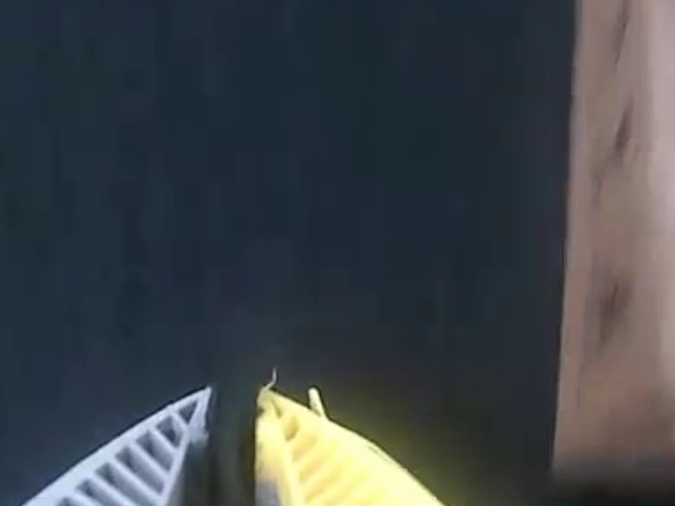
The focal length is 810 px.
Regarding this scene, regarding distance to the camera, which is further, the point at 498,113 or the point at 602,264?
the point at 498,113

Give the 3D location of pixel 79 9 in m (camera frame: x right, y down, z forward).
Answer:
(-0.060, -0.057, 0.188)

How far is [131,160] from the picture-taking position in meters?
0.176

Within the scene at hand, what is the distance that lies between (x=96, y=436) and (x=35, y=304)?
0.099 feet

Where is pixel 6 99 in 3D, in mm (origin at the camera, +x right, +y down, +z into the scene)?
(-74, -34, 179)

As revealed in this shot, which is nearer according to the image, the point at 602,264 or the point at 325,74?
the point at 602,264

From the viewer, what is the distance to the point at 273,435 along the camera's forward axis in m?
0.119

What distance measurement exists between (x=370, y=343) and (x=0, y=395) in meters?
0.074

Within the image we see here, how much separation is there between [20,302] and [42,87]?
0.165ft

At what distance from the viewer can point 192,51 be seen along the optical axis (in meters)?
0.187

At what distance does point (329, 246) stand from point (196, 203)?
0.030 meters

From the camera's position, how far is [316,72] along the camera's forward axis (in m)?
0.187

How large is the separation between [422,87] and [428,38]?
0.013 meters

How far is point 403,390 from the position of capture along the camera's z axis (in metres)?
0.163

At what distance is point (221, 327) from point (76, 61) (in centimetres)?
7.1

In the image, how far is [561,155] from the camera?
18.5cm

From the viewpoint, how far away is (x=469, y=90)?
0.189 m

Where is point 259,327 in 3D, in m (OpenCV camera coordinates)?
(-0.016, 0.015, 0.165)

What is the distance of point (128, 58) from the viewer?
7.28 inches

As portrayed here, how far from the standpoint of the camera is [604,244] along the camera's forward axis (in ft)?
0.489
